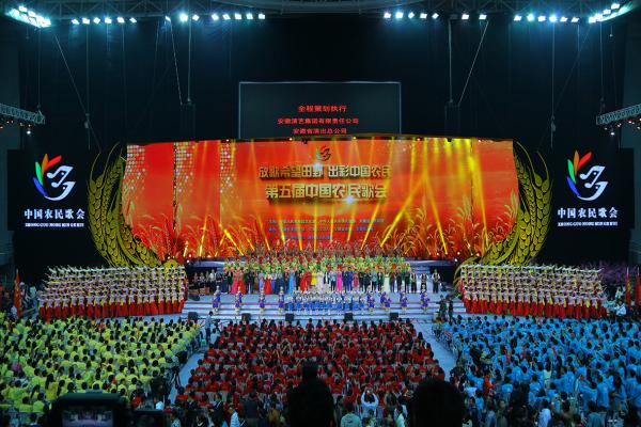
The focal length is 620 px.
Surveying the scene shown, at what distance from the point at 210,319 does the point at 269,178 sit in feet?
24.4

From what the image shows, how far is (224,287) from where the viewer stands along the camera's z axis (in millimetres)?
19812

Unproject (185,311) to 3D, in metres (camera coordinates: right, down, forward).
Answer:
(-3.95, 2.86, 18.06)

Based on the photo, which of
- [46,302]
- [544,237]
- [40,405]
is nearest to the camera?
[40,405]

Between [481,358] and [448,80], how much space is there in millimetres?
12985

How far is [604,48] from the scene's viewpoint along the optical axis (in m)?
22.1

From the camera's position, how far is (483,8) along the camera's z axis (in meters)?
21.3

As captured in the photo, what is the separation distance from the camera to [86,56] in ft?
72.5

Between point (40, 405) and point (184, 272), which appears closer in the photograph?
point (40, 405)

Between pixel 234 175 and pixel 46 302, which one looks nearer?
pixel 46 302

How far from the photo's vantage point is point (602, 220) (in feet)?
65.8

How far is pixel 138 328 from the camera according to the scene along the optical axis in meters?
13.3

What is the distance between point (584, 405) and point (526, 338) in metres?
3.21

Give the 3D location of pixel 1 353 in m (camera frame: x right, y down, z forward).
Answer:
(-5.91, 2.60, 11.44)

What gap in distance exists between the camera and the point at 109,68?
72.5 ft

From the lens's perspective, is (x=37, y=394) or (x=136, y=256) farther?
(x=136, y=256)

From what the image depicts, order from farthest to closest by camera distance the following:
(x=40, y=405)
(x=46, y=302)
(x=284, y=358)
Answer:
(x=46, y=302) > (x=284, y=358) > (x=40, y=405)

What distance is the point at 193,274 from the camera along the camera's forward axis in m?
20.8

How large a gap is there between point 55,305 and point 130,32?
10.4 meters

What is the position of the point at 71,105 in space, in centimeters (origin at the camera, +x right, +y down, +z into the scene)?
(-902, -392, 2234)

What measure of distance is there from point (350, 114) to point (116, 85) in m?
8.46

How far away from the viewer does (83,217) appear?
20.3 meters

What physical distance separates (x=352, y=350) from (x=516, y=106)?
45.9 feet
